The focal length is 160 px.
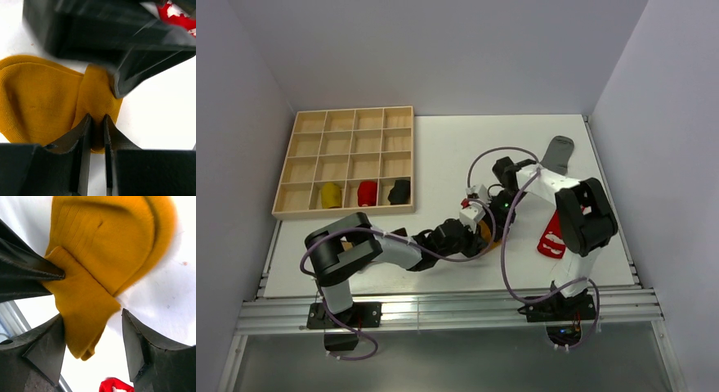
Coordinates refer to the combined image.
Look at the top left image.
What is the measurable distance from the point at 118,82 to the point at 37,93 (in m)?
0.08

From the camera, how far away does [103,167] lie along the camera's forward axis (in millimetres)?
170

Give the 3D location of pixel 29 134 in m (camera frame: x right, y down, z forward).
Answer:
(-0.061, 0.033, 0.145)

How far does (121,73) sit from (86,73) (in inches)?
2.16

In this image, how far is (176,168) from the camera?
31 millimetres

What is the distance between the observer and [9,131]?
0.13 m

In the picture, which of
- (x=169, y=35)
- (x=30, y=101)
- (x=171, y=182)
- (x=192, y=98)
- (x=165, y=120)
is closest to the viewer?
(x=171, y=182)

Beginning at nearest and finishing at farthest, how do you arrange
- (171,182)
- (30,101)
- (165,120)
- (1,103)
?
(171,182) → (1,103) → (30,101) → (165,120)

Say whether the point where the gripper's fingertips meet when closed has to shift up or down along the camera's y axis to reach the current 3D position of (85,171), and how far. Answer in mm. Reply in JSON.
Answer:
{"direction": "down", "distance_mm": 26}

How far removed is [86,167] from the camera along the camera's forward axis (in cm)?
10.6

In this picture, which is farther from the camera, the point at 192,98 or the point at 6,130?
the point at 192,98

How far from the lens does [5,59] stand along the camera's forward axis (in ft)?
0.48

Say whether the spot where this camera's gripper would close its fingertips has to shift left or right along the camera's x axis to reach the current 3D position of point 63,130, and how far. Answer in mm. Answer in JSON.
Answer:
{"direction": "left", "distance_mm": 34}

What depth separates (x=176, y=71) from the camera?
0.23 m

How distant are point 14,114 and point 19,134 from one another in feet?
0.06

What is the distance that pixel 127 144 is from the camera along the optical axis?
80mm

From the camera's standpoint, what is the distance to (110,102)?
0.14 meters

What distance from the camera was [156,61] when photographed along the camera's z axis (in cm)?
10.5

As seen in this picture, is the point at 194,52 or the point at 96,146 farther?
the point at 96,146

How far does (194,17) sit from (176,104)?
0.493 ft

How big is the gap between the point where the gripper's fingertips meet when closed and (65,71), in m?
0.06

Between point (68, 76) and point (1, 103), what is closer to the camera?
point (1, 103)

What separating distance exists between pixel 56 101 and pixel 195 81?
8.32 inches

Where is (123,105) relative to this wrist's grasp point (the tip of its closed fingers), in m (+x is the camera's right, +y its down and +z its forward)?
(0.029, -0.010, 0.042)

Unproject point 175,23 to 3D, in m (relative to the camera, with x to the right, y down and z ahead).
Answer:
(0.114, -0.110, 0.228)

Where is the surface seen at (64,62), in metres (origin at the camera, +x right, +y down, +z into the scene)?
(-0.036, -0.038, 0.176)
